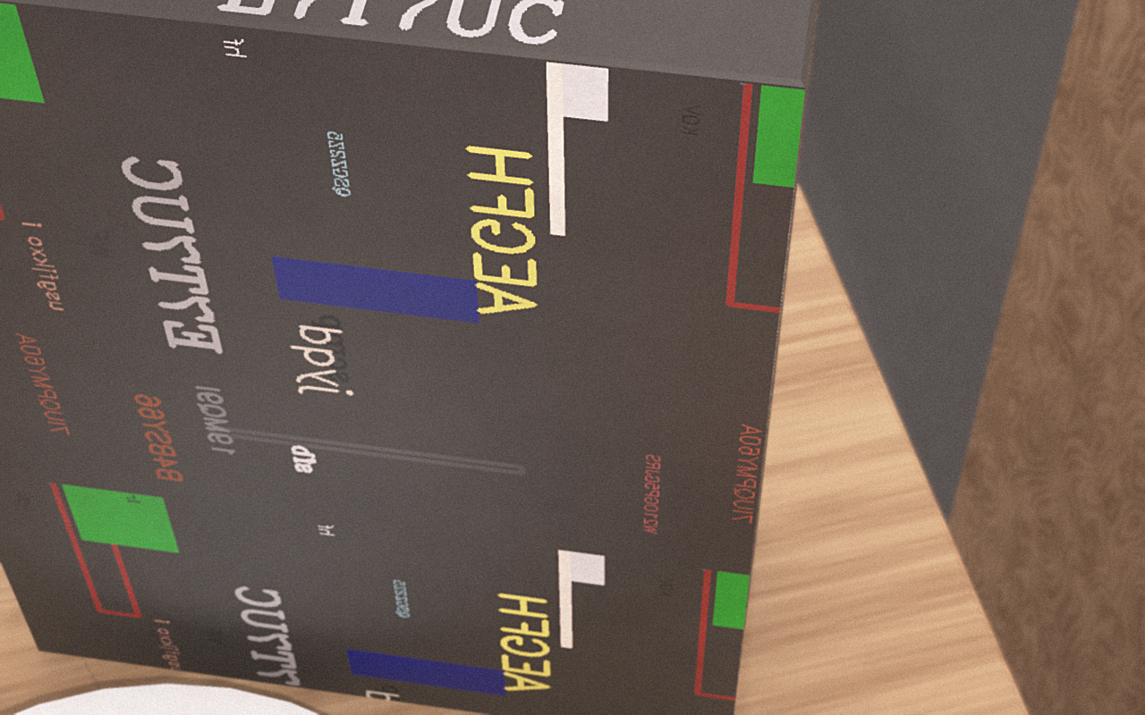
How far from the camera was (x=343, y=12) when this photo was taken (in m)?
0.316

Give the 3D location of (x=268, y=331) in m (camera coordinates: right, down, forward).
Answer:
(-0.055, -0.005, 0.376)

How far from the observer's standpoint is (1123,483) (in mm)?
1128

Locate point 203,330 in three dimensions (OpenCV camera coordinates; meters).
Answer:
(-0.068, -0.005, 0.379)

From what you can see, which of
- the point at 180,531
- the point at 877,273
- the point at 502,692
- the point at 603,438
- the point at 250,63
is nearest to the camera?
the point at 250,63

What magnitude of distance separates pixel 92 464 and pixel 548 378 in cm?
10.7

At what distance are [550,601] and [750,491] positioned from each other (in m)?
0.064

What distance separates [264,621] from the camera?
18.27 inches

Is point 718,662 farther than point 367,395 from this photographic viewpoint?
Yes

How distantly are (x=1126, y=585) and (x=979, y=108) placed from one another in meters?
0.674

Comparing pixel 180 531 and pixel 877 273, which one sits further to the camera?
pixel 877 273

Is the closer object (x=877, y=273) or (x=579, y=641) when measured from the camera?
(x=579, y=641)

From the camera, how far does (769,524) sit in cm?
51.5

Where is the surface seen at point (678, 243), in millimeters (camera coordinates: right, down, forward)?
(17, -19, 339)

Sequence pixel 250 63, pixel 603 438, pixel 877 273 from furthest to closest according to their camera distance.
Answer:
1. pixel 877 273
2. pixel 603 438
3. pixel 250 63

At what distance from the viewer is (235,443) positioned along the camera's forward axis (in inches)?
16.06

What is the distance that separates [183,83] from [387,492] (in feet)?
0.372

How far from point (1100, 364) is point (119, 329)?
83.0 cm

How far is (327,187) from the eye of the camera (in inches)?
13.46

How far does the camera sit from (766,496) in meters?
0.520

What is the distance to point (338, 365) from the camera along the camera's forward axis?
1.251ft

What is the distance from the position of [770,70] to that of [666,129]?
2.0cm

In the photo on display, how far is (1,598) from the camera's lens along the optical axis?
0.504 m
